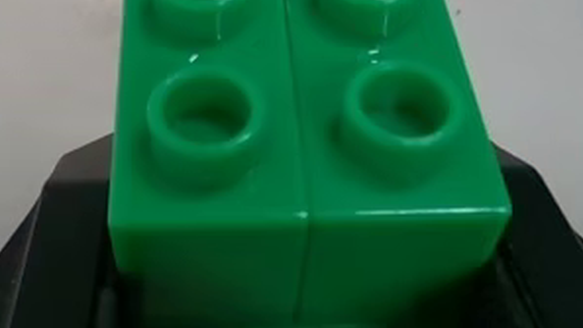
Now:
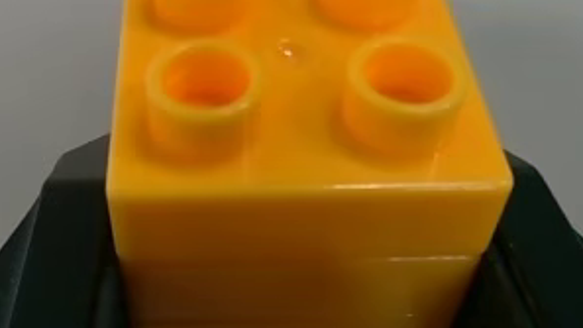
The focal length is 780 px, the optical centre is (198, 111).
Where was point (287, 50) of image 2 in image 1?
moved
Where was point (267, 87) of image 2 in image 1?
moved
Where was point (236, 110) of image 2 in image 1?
moved
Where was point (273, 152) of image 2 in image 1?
moved
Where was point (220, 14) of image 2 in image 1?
moved
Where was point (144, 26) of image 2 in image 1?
moved
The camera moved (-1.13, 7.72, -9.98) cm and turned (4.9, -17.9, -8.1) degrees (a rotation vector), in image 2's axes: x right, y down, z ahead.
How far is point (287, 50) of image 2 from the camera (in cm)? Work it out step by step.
In image 1: it moved, so can't triangulate
Depth ≈ 7.5 cm
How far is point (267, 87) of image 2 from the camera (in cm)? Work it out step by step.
In image 1: it moved, so can't triangulate
Depth ≈ 7.1 cm
